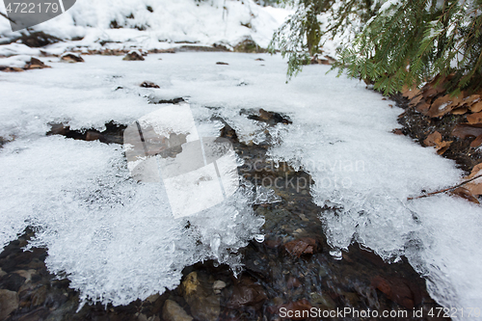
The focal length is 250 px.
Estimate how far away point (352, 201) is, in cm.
53.6
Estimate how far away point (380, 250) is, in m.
0.462
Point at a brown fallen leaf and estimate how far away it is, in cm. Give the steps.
Location: (443, 105)
Endpoints: (427, 114), (461, 96)
Span in the image = sqrt((461 - 427)**2 + (114 - 96)**2) = 38 px
True span ~ 11.1 cm
Distance = focal length * true span / span in the image = 250 * 11.1 / 38 = 73.0 cm
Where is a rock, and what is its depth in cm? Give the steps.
Location: (394, 290)
Endpoints: (373, 278), (414, 303)
Span in the image = sqrt((414 - 373)**2 + (303 - 278)**2) = 48 px
True span ~ 7.9 cm
Distance = focal length * true span / span in the image = 250 * 7.9 / 48 = 41.1 cm
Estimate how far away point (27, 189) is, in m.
0.518
